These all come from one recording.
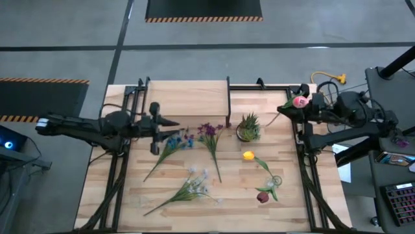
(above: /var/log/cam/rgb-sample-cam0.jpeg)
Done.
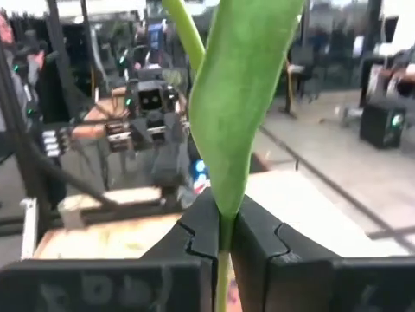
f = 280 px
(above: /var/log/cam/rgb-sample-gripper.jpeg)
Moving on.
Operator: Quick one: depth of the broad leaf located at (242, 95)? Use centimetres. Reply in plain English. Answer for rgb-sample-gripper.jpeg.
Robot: The depth of the broad leaf located at (242, 95) is 7 centimetres.
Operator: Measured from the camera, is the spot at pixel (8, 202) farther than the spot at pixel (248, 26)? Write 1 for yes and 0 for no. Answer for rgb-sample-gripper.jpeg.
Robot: 1
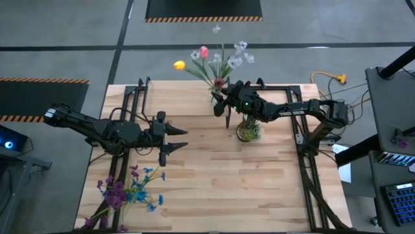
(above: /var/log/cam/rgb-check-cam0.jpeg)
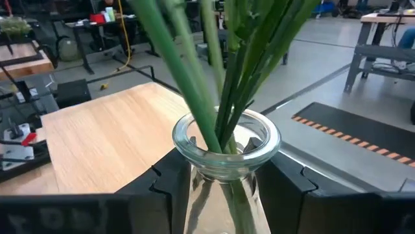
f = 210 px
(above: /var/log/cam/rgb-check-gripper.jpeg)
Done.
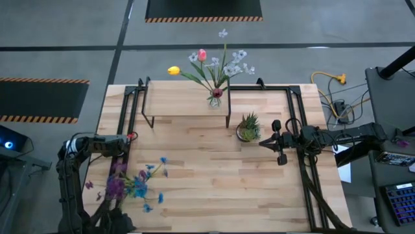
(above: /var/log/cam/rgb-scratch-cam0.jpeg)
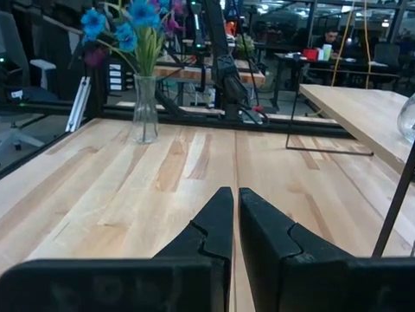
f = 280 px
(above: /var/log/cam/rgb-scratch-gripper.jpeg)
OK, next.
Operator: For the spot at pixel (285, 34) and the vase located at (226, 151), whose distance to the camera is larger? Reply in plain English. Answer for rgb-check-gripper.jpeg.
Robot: Of the spot at pixel (285, 34) and the vase located at (226, 151), the camera is farther from the vase located at (226, 151).
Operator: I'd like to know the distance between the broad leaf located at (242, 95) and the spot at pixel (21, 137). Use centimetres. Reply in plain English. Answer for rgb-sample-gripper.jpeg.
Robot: The segment joining the broad leaf located at (242, 95) and the spot at pixel (21, 137) has a length of 77 centimetres.
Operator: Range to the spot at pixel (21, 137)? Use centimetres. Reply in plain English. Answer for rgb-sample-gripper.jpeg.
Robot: The distance between the lens and the spot at pixel (21, 137) is 68 centimetres.
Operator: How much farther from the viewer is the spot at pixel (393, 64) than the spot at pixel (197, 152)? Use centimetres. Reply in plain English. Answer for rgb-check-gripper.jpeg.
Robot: Along the optical axis, the spot at pixel (393, 64) is offset behind the spot at pixel (197, 152) by 238 centimetres.
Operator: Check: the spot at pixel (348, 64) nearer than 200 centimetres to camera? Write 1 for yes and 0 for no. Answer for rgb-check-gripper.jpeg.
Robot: 0
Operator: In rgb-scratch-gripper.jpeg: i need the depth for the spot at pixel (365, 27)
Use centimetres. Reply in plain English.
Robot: From the lens, the spot at pixel (365, 27) is about 419 centimetres away.
